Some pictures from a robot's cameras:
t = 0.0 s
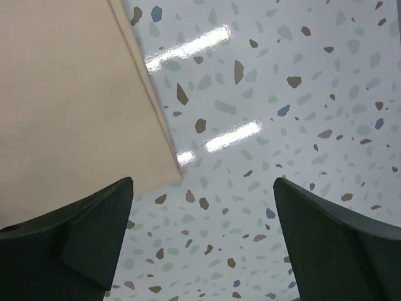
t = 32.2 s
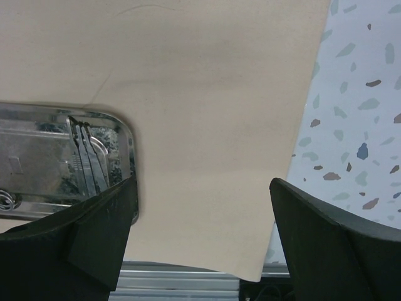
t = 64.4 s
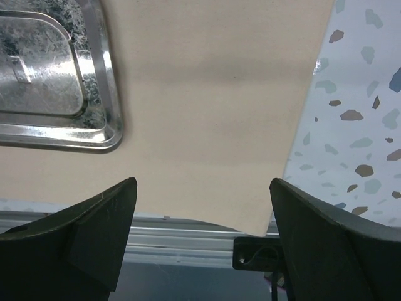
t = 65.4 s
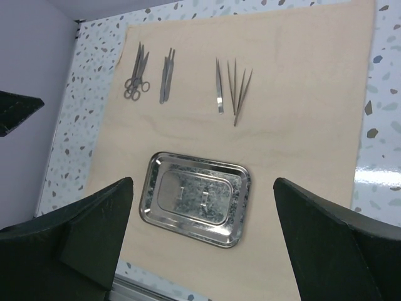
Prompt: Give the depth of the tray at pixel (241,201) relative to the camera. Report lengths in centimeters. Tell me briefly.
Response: Its depth is about 47.8 cm.

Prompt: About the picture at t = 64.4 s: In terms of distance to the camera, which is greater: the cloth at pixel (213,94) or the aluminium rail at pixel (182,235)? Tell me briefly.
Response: It's the aluminium rail.

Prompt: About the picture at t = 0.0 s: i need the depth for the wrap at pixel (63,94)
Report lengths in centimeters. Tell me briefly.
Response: 28.2 cm, roughly.

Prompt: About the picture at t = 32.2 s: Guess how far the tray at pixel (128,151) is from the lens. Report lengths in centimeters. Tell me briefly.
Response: Looks like 28.2 cm.

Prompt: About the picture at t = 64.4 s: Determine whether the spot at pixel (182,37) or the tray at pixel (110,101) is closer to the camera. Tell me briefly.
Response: I'd say the spot at pixel (182,37).

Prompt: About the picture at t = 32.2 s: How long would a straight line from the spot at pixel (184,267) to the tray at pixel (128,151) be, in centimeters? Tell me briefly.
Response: Roughly 21.5 cm.

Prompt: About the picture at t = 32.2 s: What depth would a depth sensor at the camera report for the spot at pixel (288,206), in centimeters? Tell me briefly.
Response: The camera is 11.9 cm from the spot at pixel (288,206).

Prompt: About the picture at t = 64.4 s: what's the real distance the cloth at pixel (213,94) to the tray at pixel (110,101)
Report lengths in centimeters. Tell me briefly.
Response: Around 10.0 cm.

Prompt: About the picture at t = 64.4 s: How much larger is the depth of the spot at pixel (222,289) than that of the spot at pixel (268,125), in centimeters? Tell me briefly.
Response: It's 18.0 cm farther away.

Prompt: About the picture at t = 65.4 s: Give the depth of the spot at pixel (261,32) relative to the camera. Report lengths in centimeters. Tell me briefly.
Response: Close to 53.0 cm.

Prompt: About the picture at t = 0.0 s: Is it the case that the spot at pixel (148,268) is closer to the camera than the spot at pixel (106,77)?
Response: No.

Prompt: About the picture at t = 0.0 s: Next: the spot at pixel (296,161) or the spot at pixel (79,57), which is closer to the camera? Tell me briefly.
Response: the spot at pixel (79,57)

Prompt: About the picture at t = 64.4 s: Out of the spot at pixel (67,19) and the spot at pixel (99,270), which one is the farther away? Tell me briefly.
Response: The spot at pixel (67,19) is deeper.

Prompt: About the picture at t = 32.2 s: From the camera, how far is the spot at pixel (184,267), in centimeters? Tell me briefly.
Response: Roughly 38.5 cm.

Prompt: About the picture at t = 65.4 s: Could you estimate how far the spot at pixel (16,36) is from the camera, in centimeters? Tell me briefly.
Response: Estimated at 68.9 cm.

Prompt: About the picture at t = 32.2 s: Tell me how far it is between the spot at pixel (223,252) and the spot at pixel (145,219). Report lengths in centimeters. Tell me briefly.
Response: Approximately 12.1 cm.

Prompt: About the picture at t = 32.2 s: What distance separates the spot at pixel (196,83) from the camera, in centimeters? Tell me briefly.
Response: Estimated at 24.8 cm.

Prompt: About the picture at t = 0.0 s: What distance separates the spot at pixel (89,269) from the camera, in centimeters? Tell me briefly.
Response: About 9.4 cm from the camera.

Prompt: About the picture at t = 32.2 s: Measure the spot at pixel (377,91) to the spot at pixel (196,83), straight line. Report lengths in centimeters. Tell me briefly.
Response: Around 18.4 cm.

